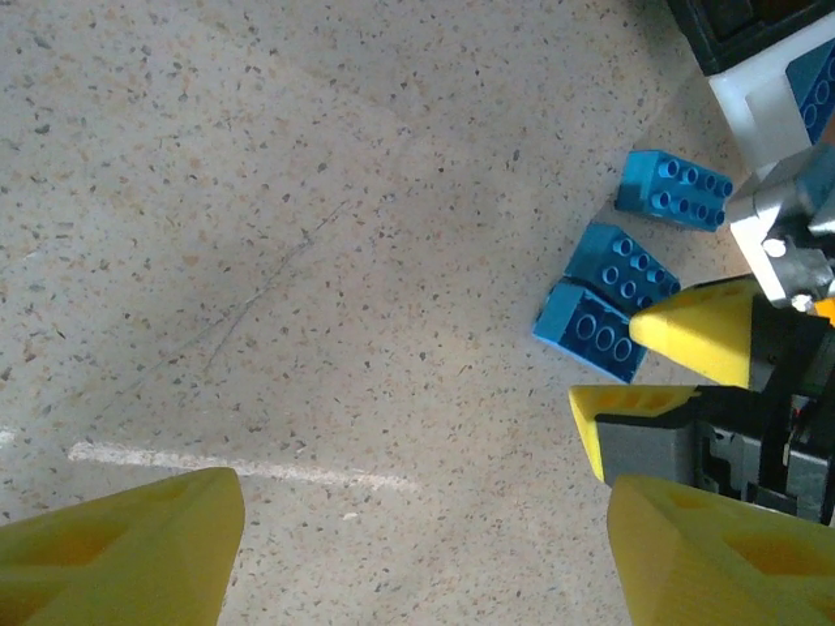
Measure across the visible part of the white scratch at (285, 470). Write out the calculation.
True size: about 14.9 cm
Endpoints: (70, 450), (415, 483)
Size in pixels = sqrt((415 - 70)^2 + (483 - 450)^2) = 347 px
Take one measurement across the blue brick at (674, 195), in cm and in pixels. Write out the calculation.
True size: about 3.2 cm
Endpoints: (668, 220), (683, 159)
Size in pixels = sqrt((683 - 668)^2 + (220 - 159)^2) = 63 px
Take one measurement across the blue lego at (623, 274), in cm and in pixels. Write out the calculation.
True size: about 3.3 cm
Endpoints: (608, 299), (640, 246)
Size in pixels = sqrt((640 - 608)^2 + (299 - 246)^2) = 62 px
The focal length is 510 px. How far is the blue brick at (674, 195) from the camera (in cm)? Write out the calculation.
Distance = focal length * true size / size in pixels = 510 * 3.2 / 63 = 25.9 cm
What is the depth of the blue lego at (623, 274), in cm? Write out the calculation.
Distance = focal length * true size / size in pixels = 510 * 3.3 / 62 = 27.1 cm
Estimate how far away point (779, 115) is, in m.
0.26
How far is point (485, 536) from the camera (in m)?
0.29
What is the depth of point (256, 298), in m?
0.20
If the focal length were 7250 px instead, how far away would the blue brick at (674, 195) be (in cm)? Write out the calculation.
Distance = focal length * true size / size in pixels = 7250 * 3.2 / 63 = 368.3 cm
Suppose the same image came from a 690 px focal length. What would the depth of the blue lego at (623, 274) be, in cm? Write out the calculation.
Distance = focal length * true size / size in pixels = 690 * 3.3 / 62 = 36.7 cm
